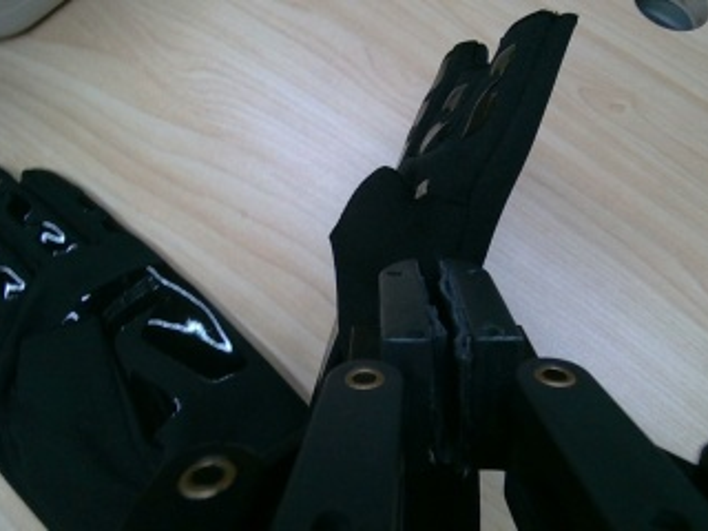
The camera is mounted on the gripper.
[request] Could you tell me how far apart point (428, 394) and point (175, 200) really are? (in centimeters) Tell me briefly.
[reply] Just about 20.4 cm.
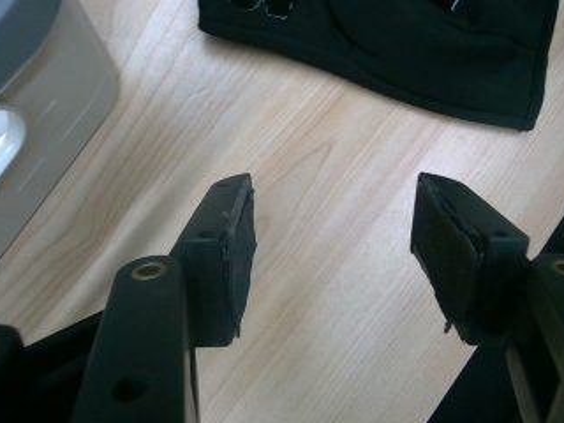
[request] Could you tell me how far apart point (429, 224) and point (536, 57) really are? (in centimeters) Tell me briefly.
[reply] Just about 15.9 cm.
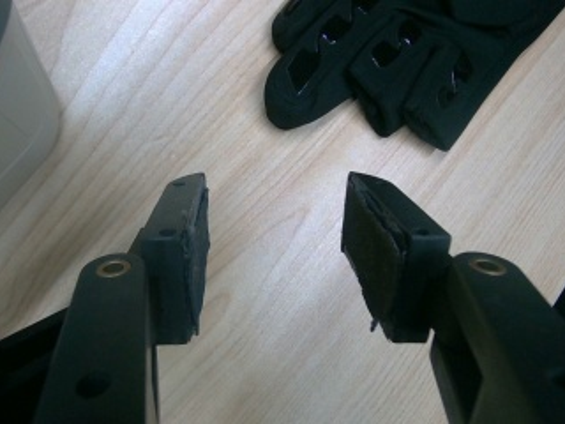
[request] Could you tell me how far apart point (474, 105) and point (233, 200) really are? (in centimeters) Tell me briefly.
[reply] Just about 12.0 cm.
